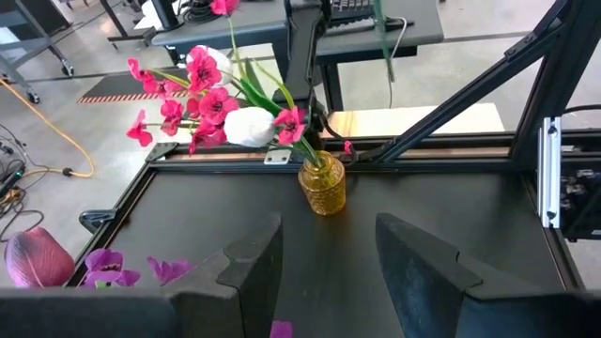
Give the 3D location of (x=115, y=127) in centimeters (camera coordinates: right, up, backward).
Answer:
(-172.3, 41.1, -276.4)

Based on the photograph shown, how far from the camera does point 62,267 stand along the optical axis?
20.5 cm

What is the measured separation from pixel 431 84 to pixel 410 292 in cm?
236.9

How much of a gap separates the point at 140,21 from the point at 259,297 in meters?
5.329

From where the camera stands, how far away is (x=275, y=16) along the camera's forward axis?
2.651 feet

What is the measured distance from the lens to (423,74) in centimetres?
227.1

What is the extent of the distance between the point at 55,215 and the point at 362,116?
235.2 centimetres

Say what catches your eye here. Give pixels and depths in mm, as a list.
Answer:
- yellow vase (322, 184): 462 mm

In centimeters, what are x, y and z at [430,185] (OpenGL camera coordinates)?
(21.4, -2.2, -51.0)

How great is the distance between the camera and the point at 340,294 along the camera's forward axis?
1.363 ft

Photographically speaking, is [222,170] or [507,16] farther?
[507,16]

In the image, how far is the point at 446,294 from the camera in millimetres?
62

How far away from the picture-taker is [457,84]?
6.901 feet

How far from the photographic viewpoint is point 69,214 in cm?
205.0

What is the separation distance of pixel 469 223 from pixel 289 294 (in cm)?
28.2

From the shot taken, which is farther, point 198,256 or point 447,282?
point 198,256

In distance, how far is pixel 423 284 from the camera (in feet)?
0.234
